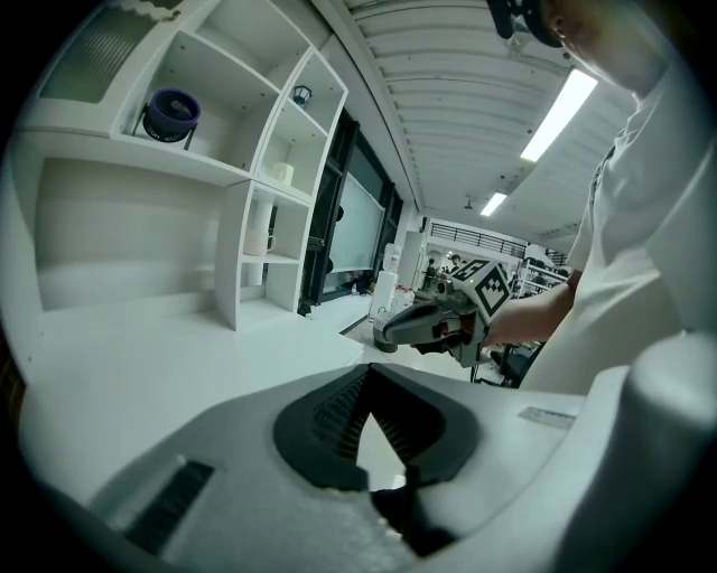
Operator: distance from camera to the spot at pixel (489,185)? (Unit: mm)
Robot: Depth: 2458 millimeters.
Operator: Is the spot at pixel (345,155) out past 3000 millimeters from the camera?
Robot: nope
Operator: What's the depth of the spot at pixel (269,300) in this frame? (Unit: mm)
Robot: I'd say 800 millimeters.
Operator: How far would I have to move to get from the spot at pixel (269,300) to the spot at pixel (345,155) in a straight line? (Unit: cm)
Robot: roughly 179.3 centimeters
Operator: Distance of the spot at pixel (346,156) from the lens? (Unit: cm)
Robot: Roughly 163.5 centimeters.
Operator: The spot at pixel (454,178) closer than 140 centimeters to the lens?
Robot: nope
